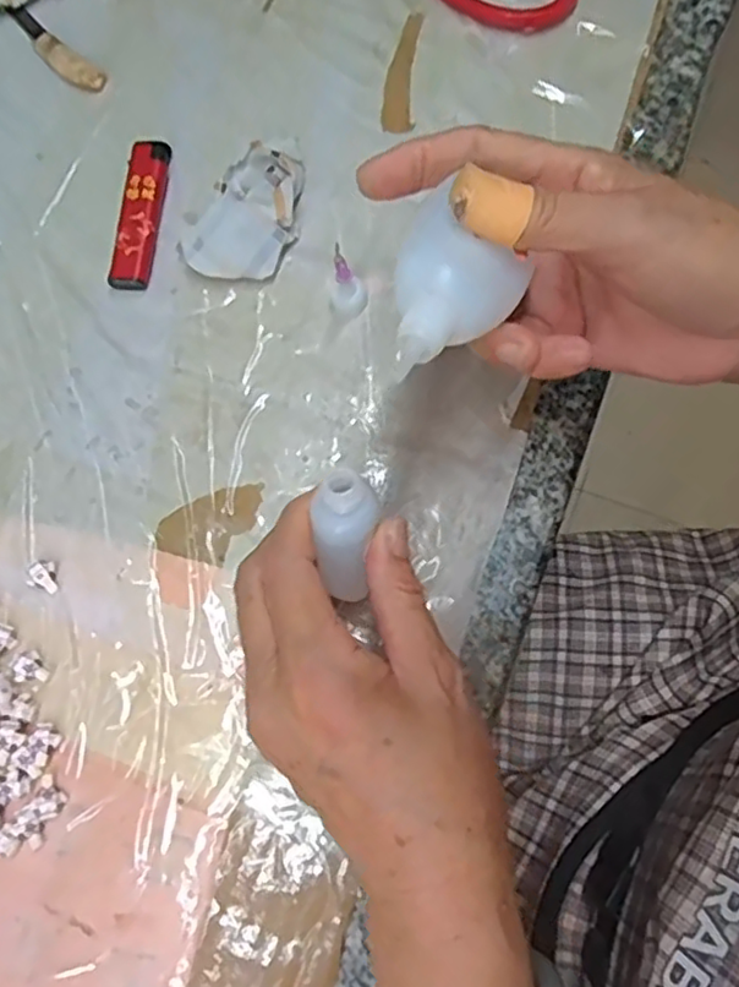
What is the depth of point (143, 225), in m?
0.35
